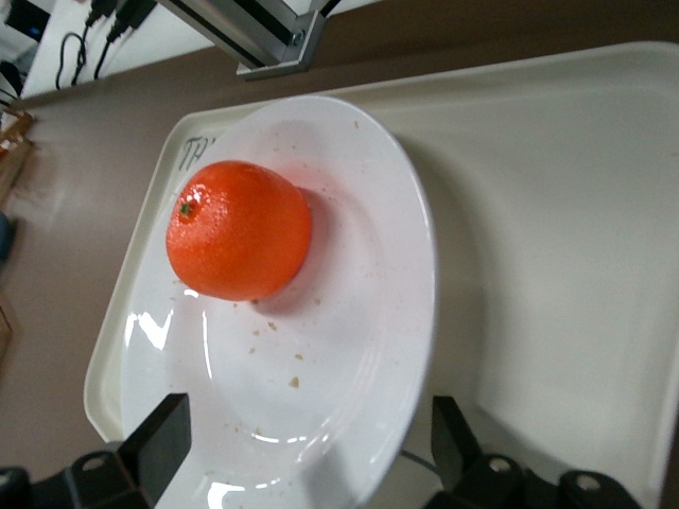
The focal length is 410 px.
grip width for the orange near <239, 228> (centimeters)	7.0
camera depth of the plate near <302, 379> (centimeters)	20.7
